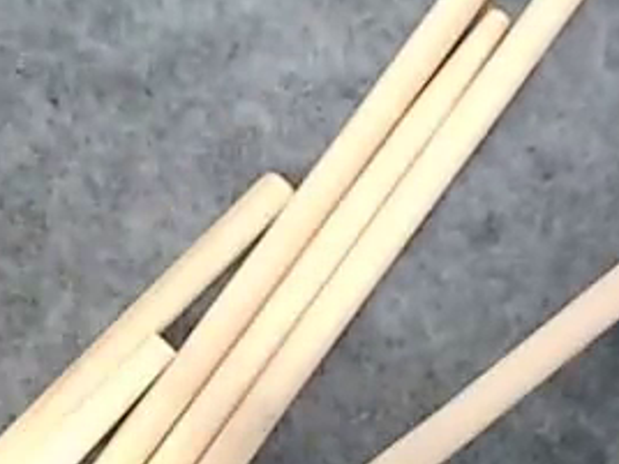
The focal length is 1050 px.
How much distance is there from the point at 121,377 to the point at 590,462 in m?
0.06

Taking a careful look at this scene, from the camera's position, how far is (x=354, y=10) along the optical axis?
152mm

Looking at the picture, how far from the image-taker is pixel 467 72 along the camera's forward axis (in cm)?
14.8

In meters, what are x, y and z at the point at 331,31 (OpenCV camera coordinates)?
(0.003, -0.028, 0.151)

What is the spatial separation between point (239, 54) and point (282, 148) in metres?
0.01

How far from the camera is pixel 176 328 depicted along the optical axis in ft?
0.46

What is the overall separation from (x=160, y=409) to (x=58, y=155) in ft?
0.13

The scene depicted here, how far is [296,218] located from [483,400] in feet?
0.11

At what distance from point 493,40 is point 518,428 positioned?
5.3cm

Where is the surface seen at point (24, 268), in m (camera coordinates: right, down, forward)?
(-0.040, 0.005, 0.145)

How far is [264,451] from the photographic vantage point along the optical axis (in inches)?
5.43

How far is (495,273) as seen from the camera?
0.14 meters

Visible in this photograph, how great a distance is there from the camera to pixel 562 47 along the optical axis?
0.490ft

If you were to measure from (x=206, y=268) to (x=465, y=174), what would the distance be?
0.122ft

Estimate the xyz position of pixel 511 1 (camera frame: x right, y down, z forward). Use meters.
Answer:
(0.027, -0.031, 0.151)

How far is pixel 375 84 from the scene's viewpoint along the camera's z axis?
0.15m

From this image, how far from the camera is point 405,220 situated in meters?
0.14

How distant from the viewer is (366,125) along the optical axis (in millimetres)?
146
